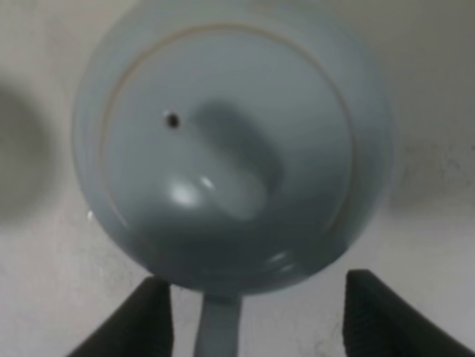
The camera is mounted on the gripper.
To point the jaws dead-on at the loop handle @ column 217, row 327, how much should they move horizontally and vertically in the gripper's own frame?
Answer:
To point right at the loop handle @ column 217, row 327, I need to shift 0.4 inches to the left and 1.7 inches down.
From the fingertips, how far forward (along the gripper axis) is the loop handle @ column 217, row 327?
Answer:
The along-axis distance from the fingertips to the loop handle @ column 217, row 327 works out to 1.5 inches.
